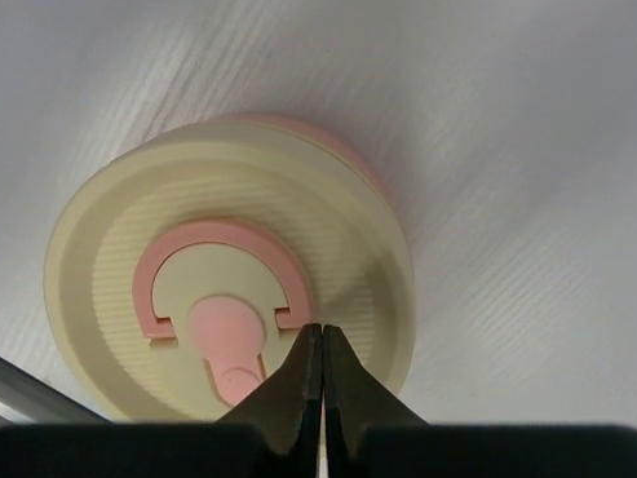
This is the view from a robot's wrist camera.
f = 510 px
[request] What's the camera's distance to point <571, 119>, in cm? Leave out the unit.
[reply] 18.5
[request] Point <135, 70> from point <233, 392>, distance, in cm? Leave out the unit.
[reply] 12.3
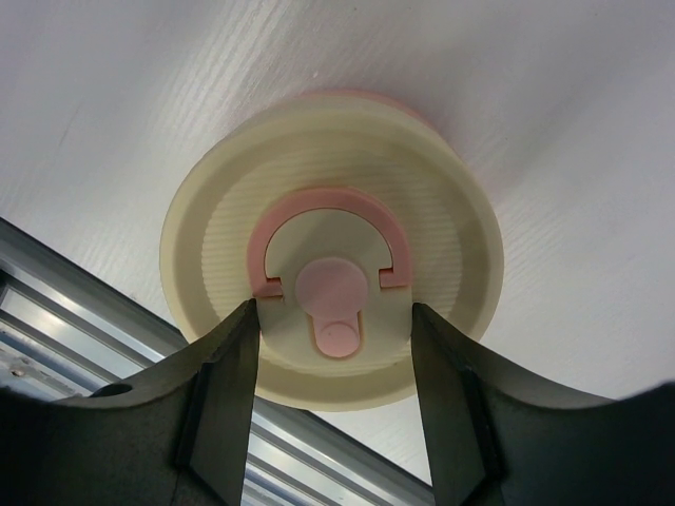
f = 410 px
[request] What's the camera's distance to point <629, 106>, in cm? Leave out the unit.
[reply] 16.7
[request] Point <172, 143> from point <629, 106>, distance, in cm? Leave out the unit.
[reply] 19.7
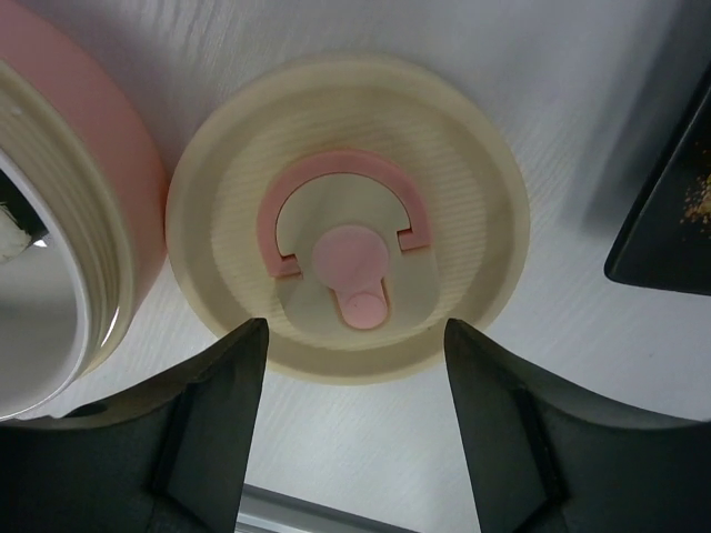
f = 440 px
[request] What's the camera's distance to point <528, 191>, in cm? Leave out the unit.
[reply] 14.9
[request] Point <54, 405> from point <590, 287>, distance, in cm? Leave out the unit.
[reply] 24.1
